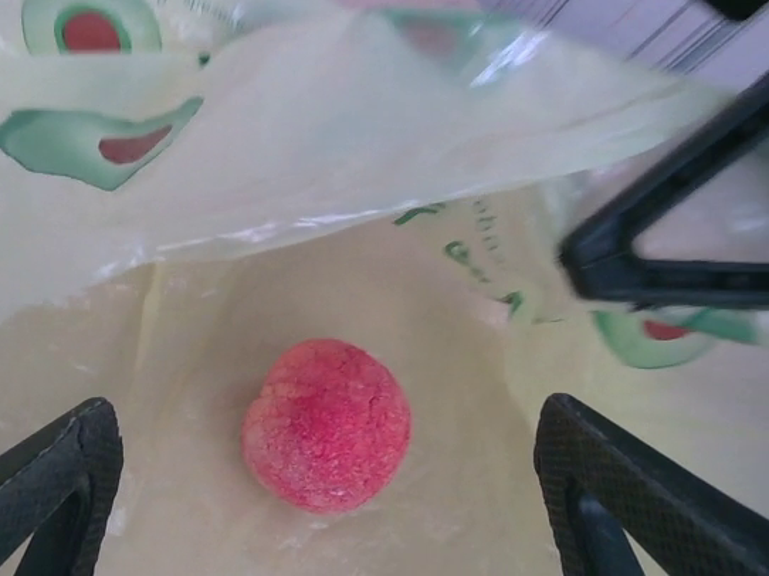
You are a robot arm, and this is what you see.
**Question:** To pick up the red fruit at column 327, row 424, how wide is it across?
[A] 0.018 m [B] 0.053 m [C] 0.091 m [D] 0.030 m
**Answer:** B

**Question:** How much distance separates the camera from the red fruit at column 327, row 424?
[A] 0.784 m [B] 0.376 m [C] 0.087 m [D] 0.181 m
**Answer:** D

